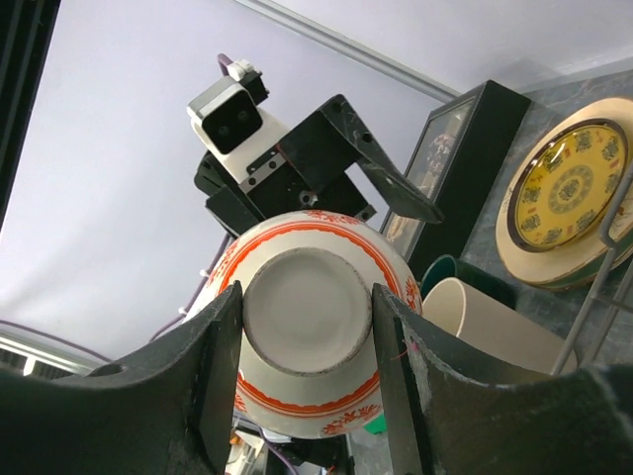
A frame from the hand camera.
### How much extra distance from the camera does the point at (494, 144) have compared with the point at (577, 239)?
10 inches.

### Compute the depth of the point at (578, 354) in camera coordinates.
The depth is 14 inches.

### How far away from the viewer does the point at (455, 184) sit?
Depth: 24 inches.

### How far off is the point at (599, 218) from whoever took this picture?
Looks like 14 inches.

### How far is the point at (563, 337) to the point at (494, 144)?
Estimated: 14 inches.

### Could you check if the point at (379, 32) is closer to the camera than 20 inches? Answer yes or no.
no

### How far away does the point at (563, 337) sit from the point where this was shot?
Close to 15 inches.

